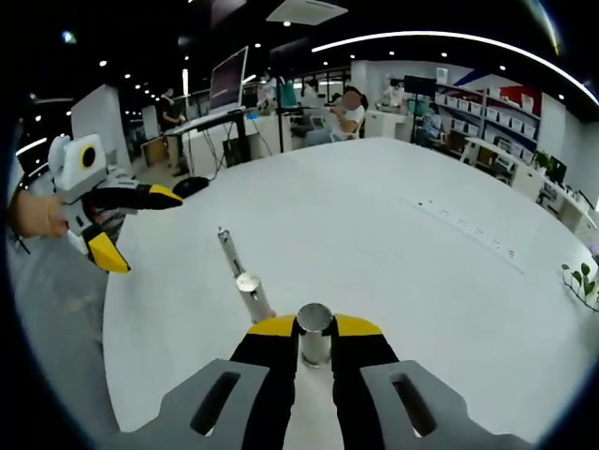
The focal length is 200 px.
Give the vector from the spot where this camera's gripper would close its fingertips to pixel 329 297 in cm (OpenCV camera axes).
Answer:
(1.7, 1.3, 7.5)

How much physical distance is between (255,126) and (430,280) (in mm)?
2099

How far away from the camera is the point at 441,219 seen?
1.014 ft

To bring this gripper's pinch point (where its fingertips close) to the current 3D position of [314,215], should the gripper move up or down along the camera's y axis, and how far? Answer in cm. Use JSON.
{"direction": "up", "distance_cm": 8.3}

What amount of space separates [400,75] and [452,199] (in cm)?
565.3

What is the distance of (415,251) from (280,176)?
356mm

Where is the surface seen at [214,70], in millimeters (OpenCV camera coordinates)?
(-445, -732, 620)

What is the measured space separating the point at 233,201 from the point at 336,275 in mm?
271

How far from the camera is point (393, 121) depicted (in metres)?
2.978

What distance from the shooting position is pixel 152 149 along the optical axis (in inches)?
131.25

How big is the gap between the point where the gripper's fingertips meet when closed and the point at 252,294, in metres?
0.049

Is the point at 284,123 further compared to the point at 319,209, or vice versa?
the point at 284,123

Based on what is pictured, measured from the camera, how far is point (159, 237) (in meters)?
0.294

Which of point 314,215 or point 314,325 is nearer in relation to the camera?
point 314,325

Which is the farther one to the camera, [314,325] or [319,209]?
[319,209]

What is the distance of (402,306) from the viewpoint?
18.4 centimetres

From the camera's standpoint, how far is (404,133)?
3.264 meters

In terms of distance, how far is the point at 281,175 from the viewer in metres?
0.480

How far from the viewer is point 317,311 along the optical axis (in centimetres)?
11.0

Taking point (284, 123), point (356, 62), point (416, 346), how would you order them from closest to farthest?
point (416, 346)
point (284, 123)
point (356, 62)

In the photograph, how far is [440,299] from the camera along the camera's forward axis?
182 millimetres

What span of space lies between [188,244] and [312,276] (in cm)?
20.9

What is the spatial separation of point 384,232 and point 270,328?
0.791 ft

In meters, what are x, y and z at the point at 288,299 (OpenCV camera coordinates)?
(-0.023, 0.077, 0.201)

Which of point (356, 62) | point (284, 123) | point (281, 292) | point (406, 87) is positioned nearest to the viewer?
point (281, 292)

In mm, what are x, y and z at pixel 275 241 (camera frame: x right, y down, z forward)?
(-49, 19, 279)

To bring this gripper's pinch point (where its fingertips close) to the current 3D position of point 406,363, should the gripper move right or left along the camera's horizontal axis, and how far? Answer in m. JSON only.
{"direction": "right", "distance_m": 0.030}
